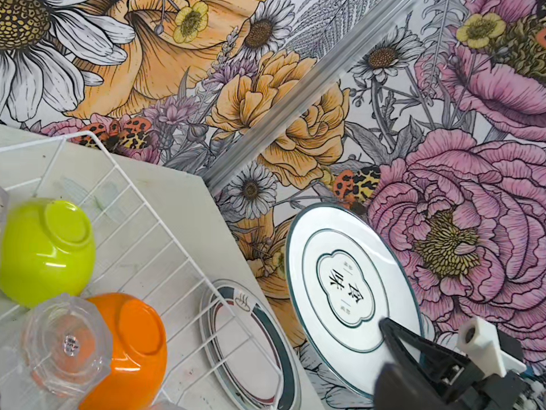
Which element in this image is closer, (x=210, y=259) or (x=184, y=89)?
(x=184, y=89)

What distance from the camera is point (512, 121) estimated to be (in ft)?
2.283

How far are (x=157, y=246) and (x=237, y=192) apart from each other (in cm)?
35.4

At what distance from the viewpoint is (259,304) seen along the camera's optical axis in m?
0.673

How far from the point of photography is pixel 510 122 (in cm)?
69.6

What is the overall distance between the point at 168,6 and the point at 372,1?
0.429m

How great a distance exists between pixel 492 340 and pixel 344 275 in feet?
0.502

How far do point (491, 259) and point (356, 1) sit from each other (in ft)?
1.510

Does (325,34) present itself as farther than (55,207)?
Yes

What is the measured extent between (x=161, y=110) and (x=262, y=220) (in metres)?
0.338

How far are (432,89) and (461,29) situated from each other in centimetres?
10.3

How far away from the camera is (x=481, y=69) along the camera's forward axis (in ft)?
2.352

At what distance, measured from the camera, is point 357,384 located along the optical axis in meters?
0.380

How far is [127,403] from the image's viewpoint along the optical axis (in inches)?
12.83

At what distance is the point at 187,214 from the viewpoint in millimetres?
708

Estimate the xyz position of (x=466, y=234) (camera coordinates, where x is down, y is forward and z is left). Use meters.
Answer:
(0.039, 0.713, -0.299)

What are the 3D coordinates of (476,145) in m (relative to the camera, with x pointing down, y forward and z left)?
(-0.096, 0.715, -0.320)

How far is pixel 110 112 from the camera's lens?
0.575 m

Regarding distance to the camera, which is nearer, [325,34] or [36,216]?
[36,216]

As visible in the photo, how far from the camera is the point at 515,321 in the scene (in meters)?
0.680

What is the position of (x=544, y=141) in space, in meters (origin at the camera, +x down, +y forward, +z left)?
(-0.094, 0.679, -0.394)

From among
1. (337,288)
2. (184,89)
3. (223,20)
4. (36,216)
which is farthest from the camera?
(184,89)

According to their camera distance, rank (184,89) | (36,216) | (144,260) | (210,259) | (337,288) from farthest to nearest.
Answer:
(210,259)
(184,89)
(144,260)
(337,288)
(36,216)
